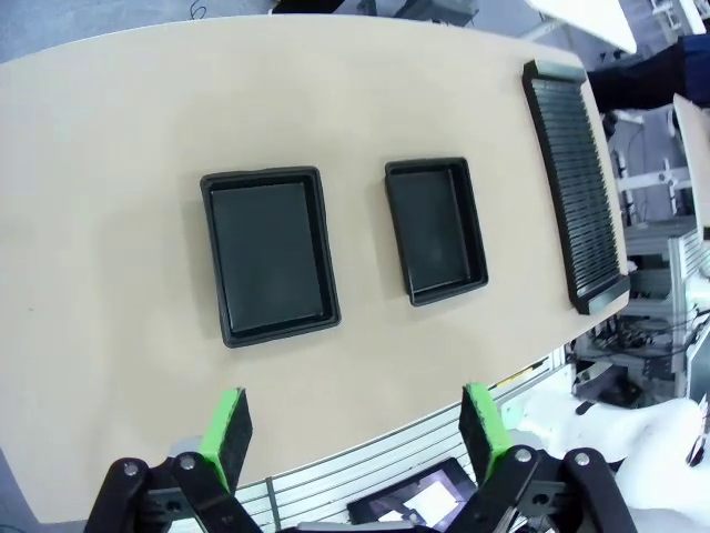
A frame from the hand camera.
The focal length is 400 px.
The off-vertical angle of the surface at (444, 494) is 33 degrees.
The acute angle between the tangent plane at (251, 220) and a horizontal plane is 0 degrees.
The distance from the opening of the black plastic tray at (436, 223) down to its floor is 1.2 inches.
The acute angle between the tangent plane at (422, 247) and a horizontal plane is 0 degrees.
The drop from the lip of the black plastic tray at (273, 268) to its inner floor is 1.1 inches.
